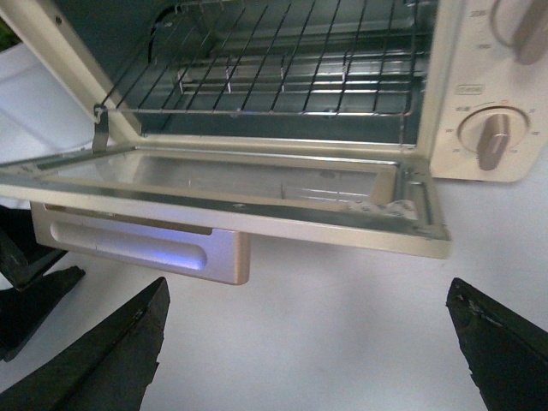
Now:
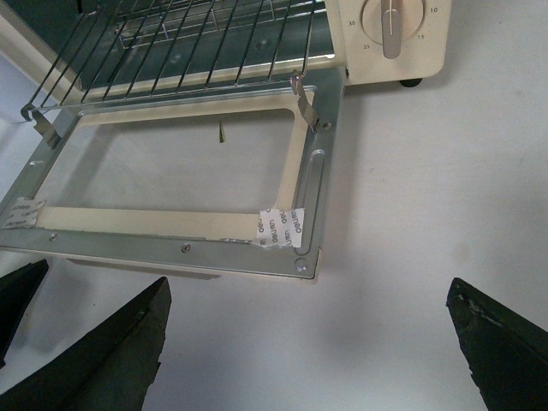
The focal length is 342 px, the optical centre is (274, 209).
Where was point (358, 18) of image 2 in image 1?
[456, 128]
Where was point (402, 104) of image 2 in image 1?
[470, 197]
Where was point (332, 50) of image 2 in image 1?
[416, 144]
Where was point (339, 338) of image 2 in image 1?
out of view
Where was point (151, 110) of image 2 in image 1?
[216, 170]
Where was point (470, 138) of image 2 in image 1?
[542, 245]
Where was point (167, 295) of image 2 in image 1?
on the gripper
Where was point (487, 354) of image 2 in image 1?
on the gripper
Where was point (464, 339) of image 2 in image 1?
on the gripper
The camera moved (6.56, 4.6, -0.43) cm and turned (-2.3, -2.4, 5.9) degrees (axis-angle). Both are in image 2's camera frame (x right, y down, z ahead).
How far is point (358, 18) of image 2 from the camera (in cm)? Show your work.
Same point in image 1: (456, 128)
Lens distortion: small
Without the rotation = (456, 128) rotated by (2.3, 2.4, -5.9) degrees = (467, 92)
Disparity in x = 467 - 358 = 109 px
Pixels from centre = 467 - 274 = 193 px
Depth = (focal length * move right - pixels from centre * move ahead) / disparity = (342 * 6.56 - 193 * (-0.43)) / 109 = (2243.52 - (-82.99)) / 109 = 2326.51 / 109 = 21.3 cm
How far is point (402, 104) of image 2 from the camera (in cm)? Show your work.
Same point in image 1: (470, 197)
Lens distortion: small
Without the rotation = (470, 197) rotated by (2.3, 2.4, -5.9) degrees = (487, 161)
Disparity in x = 487 - 402 = 85 px
Pixels from centre = 487 - 274 = 213 px
Depth = (focal length * move right - pixels from centre * move ahead) / disparity = (342 * 6.56 - 213 * (-0.43)) / 85 = (2243.52 - (-91.59)) / 85 = 2335.11 / 85 = 27.5 cm
